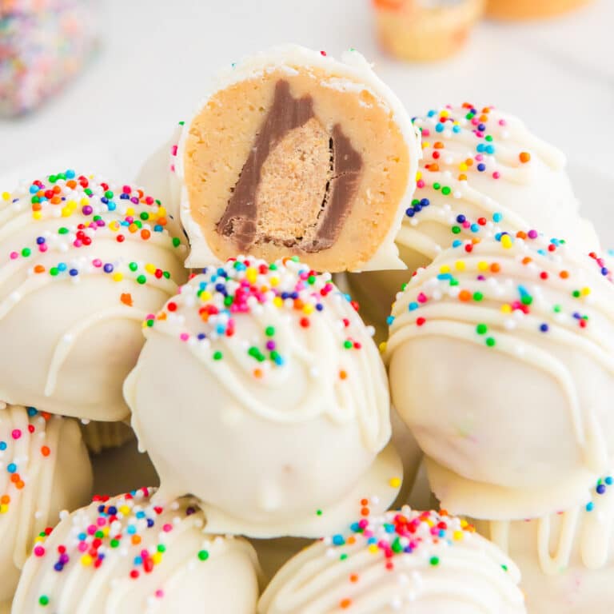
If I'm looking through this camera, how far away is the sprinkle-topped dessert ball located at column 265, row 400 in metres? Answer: approximately 0.205 metres
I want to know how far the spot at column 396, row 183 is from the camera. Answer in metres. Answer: approximately 0.226 metres
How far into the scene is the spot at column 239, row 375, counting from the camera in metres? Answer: approximately 0.205 metres
